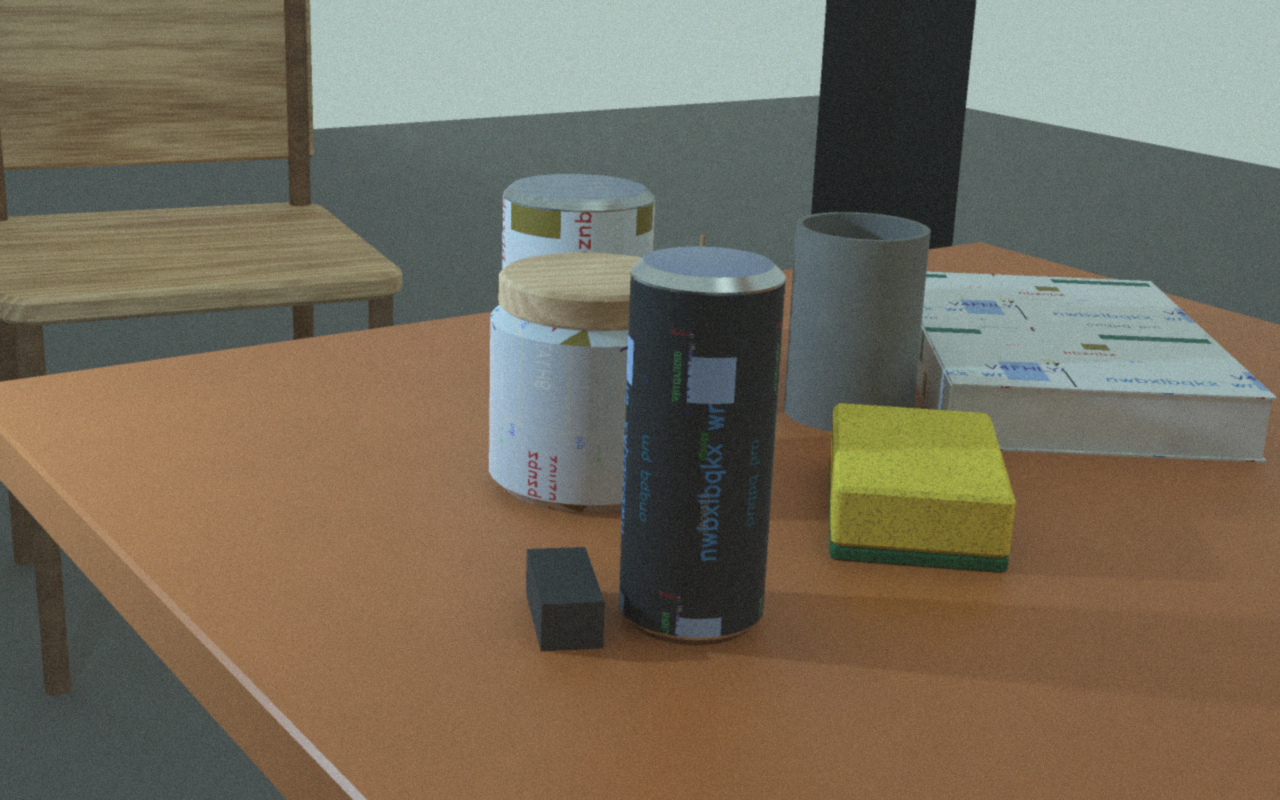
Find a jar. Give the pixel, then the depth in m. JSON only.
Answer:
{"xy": [561, 380], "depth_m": 0.676}

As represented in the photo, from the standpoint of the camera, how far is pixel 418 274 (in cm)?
373.0

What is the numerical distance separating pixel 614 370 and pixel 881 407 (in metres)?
0.141

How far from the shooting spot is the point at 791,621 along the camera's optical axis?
607 millimetres

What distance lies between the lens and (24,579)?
7.016ft

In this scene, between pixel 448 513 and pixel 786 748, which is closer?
pixel 786 748

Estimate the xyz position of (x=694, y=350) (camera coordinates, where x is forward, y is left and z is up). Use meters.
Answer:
(0.548, -0.018, 0.016)

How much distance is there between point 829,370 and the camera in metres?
0.802

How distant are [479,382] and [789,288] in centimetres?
28.7

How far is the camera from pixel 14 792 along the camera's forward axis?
5.463ft

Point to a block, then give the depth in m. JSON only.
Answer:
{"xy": [564, 599], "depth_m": 0.576}

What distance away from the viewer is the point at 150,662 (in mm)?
1937

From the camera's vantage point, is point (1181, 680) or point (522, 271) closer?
point (1181, 680)

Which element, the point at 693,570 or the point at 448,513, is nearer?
the point at 693,570

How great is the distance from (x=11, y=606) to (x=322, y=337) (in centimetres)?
131.6

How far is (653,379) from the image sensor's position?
0.558 meters

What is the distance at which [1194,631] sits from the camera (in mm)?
612

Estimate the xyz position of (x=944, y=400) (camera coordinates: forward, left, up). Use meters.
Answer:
(0.798, -0.147, 0.000)

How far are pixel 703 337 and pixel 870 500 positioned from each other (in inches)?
5.51
